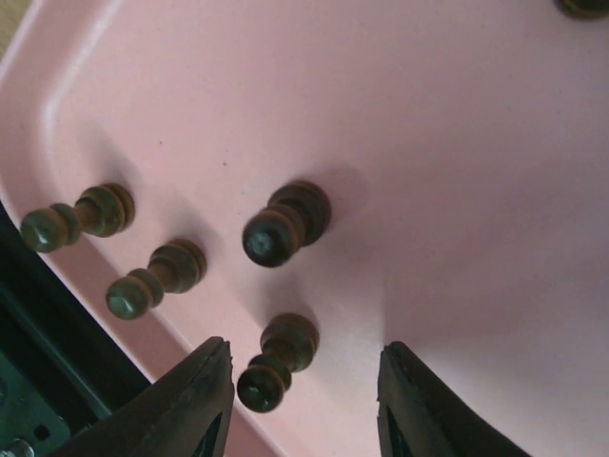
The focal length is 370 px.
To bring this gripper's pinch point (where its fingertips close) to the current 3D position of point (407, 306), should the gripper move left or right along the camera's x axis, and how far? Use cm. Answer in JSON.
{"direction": "right", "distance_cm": 2.5}

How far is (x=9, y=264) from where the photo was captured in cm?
15.0

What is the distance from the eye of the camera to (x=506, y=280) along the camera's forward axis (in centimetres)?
8.6

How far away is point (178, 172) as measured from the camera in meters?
0.10

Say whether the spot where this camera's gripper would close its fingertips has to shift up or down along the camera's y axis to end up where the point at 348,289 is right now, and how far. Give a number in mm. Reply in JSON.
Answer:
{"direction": "up", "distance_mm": 17}

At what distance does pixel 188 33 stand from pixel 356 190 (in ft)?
0.18

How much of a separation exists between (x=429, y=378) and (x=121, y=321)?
9.1 cm

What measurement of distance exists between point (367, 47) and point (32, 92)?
0.302 feet

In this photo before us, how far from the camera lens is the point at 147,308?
0.09 m

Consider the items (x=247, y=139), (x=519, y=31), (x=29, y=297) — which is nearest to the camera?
(x=519, y=31)

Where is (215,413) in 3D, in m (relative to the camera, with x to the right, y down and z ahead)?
(-0.020, 0.041, 0.081)

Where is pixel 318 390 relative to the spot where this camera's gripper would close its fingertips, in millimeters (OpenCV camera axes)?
(3, 15, 16)

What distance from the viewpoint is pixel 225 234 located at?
10.4cm

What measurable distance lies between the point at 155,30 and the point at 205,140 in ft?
0.10

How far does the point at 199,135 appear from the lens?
0.321ft

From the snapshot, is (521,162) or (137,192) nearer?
(521,162)

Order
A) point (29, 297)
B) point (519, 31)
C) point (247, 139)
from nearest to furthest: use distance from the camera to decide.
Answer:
point (519, 31) → point (247, 139) → point (29, 297)

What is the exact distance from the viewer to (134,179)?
4.24 inches

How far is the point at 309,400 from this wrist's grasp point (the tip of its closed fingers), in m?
0.03

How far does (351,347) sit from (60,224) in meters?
0.08

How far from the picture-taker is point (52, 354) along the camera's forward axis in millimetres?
151

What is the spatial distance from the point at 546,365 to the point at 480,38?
7.7cm

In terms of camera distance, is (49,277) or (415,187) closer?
(415,187)

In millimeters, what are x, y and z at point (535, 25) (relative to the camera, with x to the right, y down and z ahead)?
(44, -39, 71)

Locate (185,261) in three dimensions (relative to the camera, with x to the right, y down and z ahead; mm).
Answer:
(-33, 9, 103)

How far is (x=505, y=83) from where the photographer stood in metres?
0.07

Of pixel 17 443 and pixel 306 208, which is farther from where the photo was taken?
pixel 17 443
